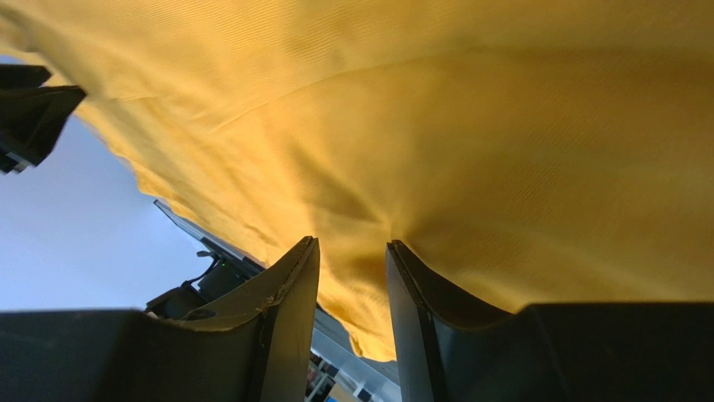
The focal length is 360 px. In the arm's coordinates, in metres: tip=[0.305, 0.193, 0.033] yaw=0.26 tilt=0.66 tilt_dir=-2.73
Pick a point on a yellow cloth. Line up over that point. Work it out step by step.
Yellow cloth: pixel (479, 129)
Spot straight below the gripper: (362, 228)
Error right in the picture ≈ 0.031 m
Error up in the picture ≈ 0.074 m
Picture right, in the arm's axes = (cos(yaw), sin(yaw)) = (cos(0.26), sin(0.26)) = (0.966, 0.257)
Picture up, in the arm's axes = (-sin(yaw), cos(yaw)) = (-0.257, 0.966)
Move = error right × picture right + error up × picture up = 0.031 × (0.966, 0.257) + 0.074 × (-0.257, 0.966) = (0.011, 0.079) m
Target = tip + move = (0.305, 0.193) + (0.011, 0.079) = (0.316, 0.272) m
Distance to move = √(0.011² + 0.079²) = 0.080 m
Already lined up (within 0.02 m)? 0.080 ≥ 0.02, so no
